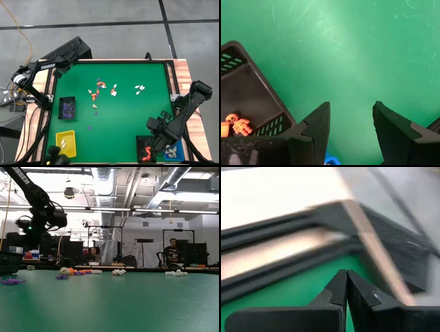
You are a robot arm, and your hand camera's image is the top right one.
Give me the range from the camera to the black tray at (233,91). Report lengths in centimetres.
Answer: 20.3
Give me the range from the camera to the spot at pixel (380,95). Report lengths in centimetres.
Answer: 24.6
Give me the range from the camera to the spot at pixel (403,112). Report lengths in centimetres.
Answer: 25.6
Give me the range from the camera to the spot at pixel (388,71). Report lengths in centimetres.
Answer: 24.6
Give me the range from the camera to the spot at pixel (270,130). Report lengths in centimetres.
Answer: 19.4
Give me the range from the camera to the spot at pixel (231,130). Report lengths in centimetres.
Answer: 20.4
